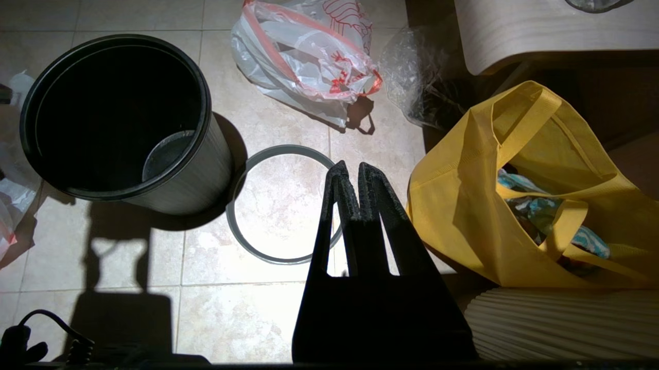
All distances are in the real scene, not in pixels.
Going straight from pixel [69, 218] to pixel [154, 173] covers 18.6 cm.
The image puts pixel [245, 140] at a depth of 73.5 cm.
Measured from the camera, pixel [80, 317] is 62.4 cm away.
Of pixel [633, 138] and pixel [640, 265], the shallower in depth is pixel [640, 265].
